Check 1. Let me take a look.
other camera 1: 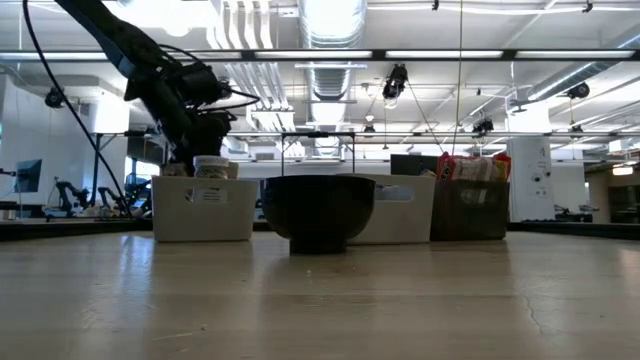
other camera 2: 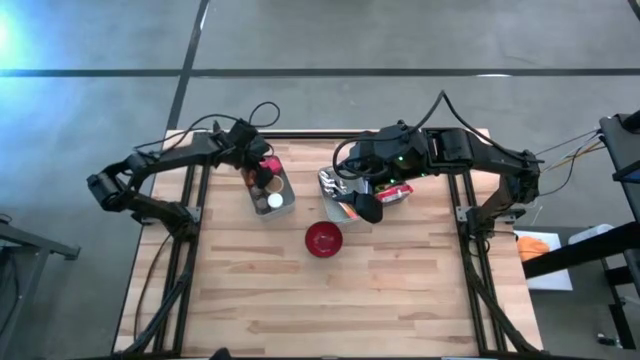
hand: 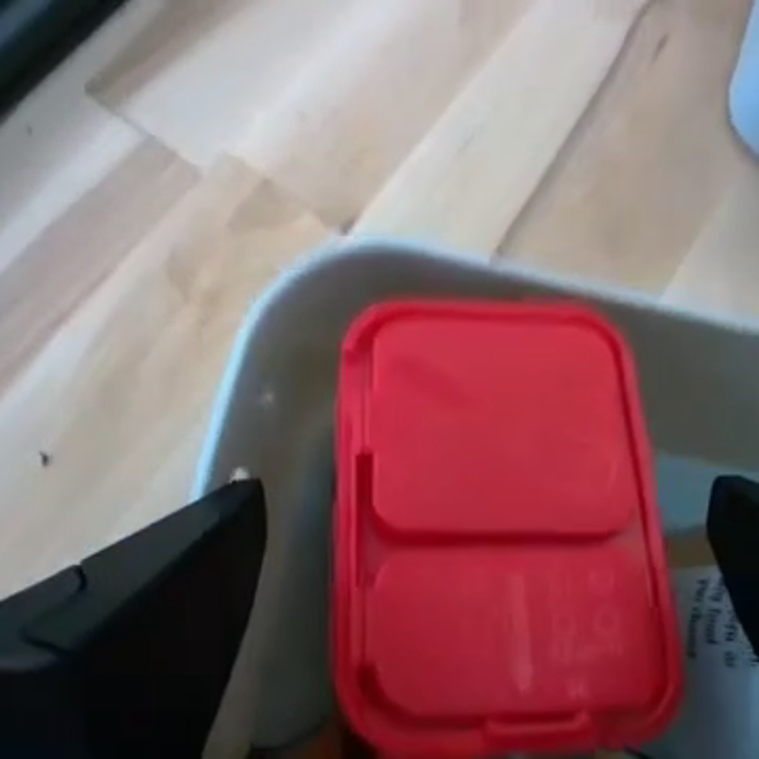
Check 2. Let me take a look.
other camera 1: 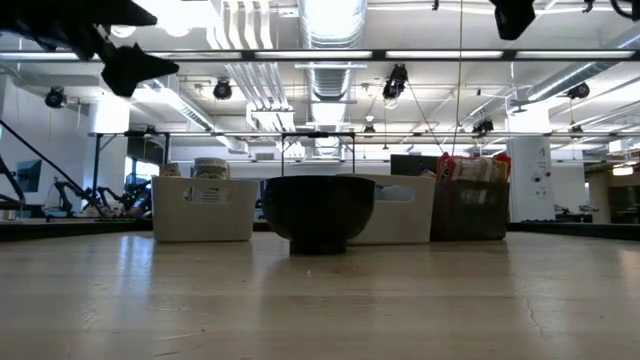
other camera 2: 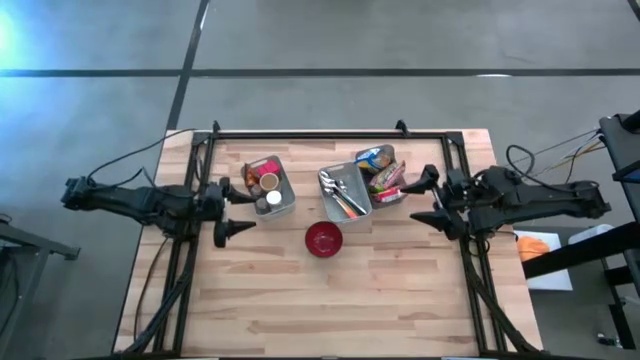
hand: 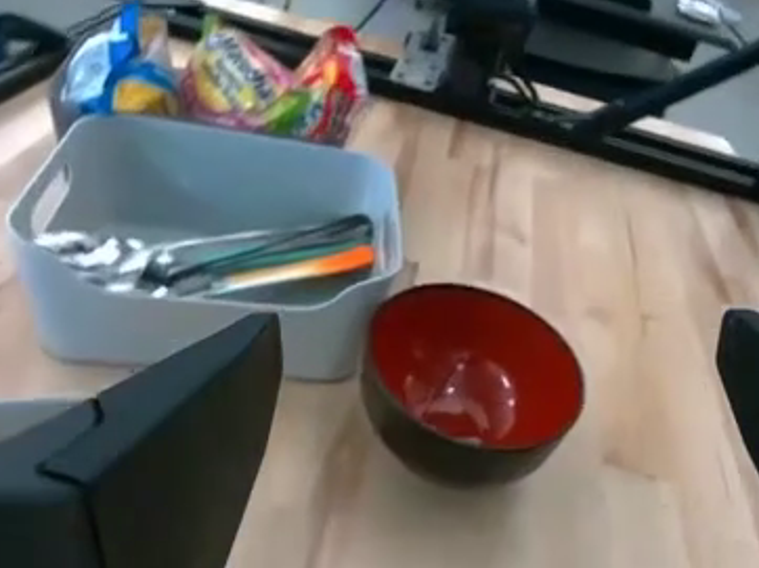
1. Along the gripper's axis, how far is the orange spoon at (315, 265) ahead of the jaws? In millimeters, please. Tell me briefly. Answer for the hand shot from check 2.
The orange spoon at (315, 265): 295 mm.
